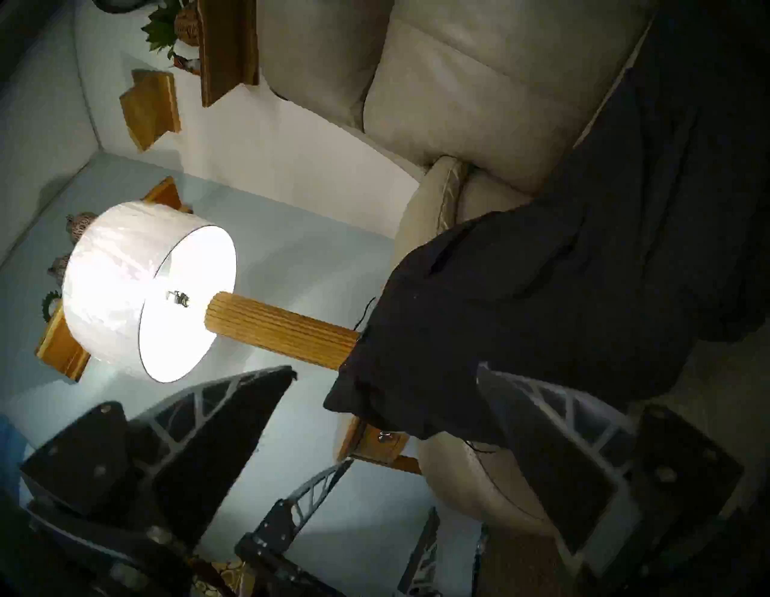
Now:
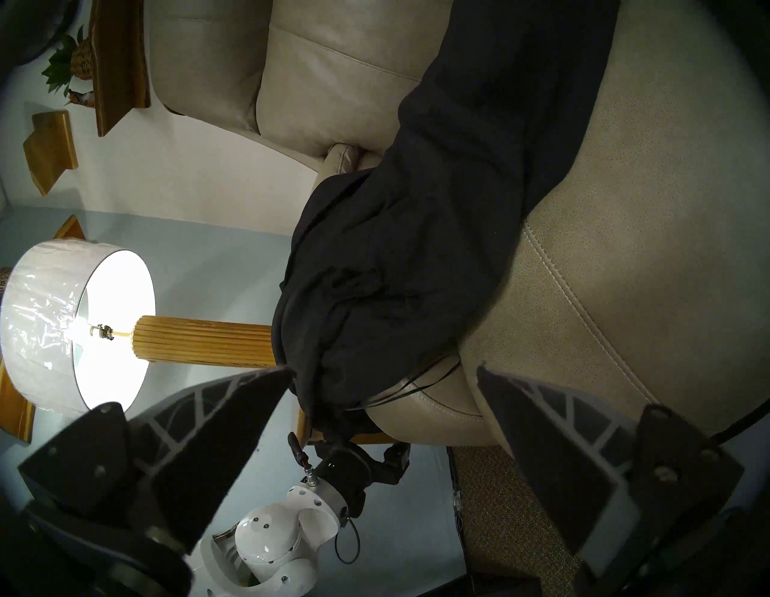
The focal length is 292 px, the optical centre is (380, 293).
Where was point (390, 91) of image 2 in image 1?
[520, 107]
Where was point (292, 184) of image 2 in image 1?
[388, 186]
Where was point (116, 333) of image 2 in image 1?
[192, 302]
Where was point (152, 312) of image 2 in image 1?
[230, 290]
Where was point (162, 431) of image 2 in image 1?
on the gripper
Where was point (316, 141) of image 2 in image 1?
[423, 150]
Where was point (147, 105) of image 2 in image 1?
[255, 82]
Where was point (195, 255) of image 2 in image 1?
[282, 236]
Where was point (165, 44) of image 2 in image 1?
[276, 21]
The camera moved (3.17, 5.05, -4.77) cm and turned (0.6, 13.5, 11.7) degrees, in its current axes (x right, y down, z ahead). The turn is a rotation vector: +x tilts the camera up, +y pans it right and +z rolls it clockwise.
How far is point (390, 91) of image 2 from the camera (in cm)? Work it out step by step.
Same point in image 1: (520, 107)
Lens distortion: too large to triangulate
Depth by eye ≈ 45.5 cm
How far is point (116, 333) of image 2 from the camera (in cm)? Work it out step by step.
Same point in image 1: (192, 302)
Lens distortion: too large to triangulate
Depth by eye ≈ 68.7 cm
